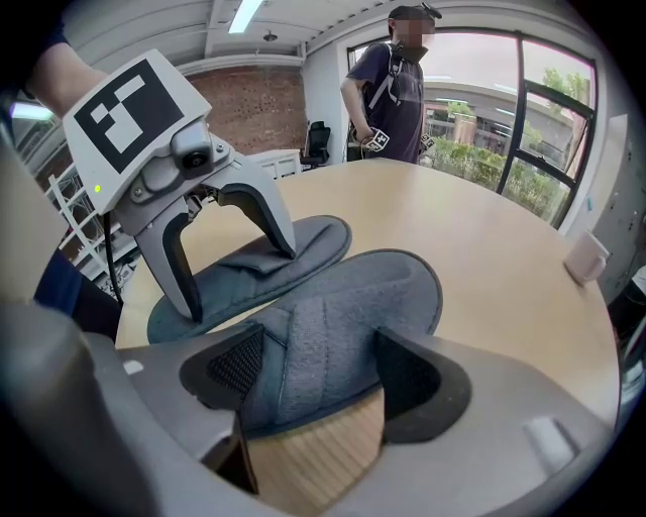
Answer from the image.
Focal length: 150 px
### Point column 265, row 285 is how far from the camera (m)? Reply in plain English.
The depth of point column 265, row 285 is 0.133 m.

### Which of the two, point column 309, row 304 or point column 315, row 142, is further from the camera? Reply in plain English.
Depth comparison of point column 309, row 304 and point column 315, row 142: the farther is point column 315, row 142.

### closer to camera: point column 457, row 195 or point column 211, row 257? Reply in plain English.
Of the two, point column 457, row 195 and point column 211, row 257, the one nearest the camera is point column 211, row 257.

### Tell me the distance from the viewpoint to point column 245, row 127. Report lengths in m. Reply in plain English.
Point column 245, row 127 appears at a camera distance of 2.183 m.

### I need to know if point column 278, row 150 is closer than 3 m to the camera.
Yes

